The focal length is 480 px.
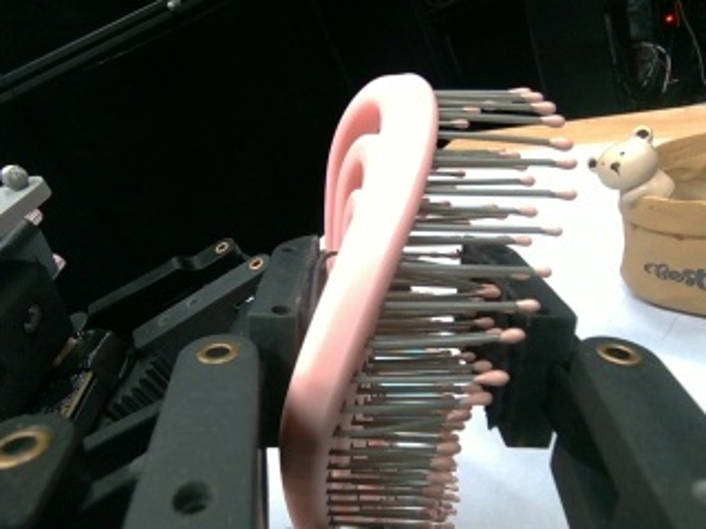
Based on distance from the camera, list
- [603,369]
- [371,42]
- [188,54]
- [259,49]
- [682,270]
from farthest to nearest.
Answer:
[371,42]
[259,49]
[188,54]
[682,270]
[603,369]

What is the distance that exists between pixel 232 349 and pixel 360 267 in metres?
0.023

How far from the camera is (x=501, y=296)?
8.5cm

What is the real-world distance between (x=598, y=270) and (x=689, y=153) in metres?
0.091

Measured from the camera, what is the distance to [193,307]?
152 mm

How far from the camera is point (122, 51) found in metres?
0.996

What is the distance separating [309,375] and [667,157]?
0.279 metres

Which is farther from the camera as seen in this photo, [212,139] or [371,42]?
[371,42]

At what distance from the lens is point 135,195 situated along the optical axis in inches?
41.71

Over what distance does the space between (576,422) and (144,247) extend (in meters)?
1.141

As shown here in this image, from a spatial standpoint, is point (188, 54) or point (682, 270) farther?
point (188, 54)

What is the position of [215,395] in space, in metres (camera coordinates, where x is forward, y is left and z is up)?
(0.060, 0.017, -0.017)

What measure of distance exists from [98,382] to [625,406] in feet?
0.451

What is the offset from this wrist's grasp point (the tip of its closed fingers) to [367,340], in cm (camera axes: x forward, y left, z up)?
(-4.0, 0.6, -0.5)

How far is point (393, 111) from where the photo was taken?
81mm

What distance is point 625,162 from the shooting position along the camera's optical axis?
23.3 centimetres

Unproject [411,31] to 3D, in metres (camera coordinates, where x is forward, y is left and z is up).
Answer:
(1.412, -0.173, 0.689)

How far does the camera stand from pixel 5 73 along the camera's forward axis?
0.892 m

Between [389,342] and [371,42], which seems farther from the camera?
[371,42]

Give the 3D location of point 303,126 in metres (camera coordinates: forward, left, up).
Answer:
(1.306, 0.135, 0.376)

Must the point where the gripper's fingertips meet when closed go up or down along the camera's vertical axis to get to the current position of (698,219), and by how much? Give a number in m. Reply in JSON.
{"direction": "up", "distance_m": 0.027}

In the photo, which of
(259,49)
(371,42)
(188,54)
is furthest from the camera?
(371,42)

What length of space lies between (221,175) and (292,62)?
0.362 m

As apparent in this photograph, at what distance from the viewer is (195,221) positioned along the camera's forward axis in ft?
3.773

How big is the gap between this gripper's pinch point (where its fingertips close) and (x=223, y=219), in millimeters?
1137

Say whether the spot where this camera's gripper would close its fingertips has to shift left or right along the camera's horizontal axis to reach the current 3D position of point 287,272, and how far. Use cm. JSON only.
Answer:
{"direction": "left", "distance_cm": 2.1}

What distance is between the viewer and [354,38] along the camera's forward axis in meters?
1.370
